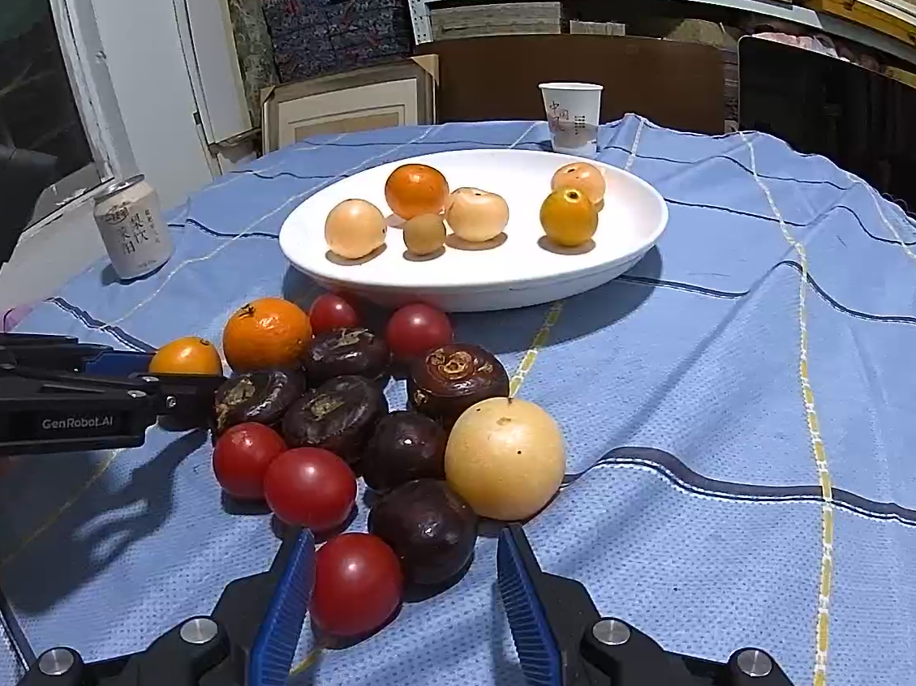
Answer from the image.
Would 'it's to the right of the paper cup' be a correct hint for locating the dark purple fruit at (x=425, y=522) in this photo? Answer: no
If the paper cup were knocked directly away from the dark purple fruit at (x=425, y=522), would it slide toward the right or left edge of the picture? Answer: right
